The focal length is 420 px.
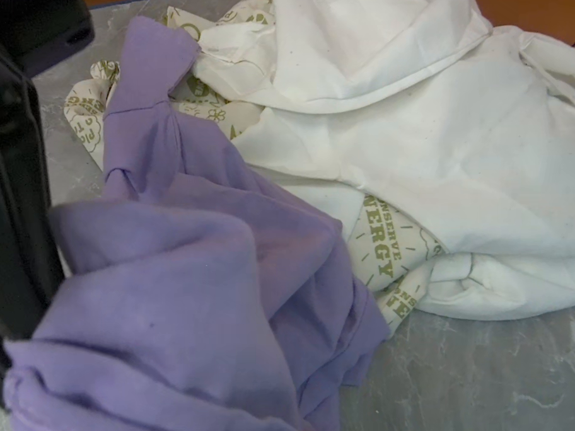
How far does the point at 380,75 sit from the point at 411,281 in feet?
0.516

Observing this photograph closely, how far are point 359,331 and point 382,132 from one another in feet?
0.516

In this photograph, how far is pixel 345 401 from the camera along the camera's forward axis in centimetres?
34.4

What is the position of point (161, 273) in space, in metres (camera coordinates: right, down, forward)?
(-0.024, 0.011, 0.079)

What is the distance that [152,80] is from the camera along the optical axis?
37.1 centimetres

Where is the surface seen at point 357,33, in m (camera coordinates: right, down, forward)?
(0.059, -0.161, 0.444)

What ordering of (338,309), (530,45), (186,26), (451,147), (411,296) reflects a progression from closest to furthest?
(338,309) < (411,296) < (451,147) < (186,26) < (530,45)

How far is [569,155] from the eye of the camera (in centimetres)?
43.4

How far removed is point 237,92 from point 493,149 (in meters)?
0.214

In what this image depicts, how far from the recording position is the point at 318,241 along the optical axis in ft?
1.041

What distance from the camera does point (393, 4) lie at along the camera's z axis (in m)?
0.457

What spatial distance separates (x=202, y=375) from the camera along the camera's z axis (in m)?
0.087

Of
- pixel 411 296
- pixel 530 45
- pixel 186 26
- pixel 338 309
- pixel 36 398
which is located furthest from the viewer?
pixel 530 45

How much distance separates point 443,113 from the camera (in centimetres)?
40.1

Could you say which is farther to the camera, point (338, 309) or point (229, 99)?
point (229, 99)

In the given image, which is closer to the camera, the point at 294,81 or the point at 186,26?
the point at 294,81

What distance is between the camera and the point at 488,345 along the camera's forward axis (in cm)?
40.7

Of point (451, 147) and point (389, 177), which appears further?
point (451, 147)

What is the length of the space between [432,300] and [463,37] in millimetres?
220

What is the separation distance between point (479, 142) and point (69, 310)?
0.394 m

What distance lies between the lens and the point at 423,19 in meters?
0.409

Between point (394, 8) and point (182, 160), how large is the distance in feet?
0.857

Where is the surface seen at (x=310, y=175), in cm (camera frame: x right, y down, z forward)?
(1.4, -3.0, 36.1)
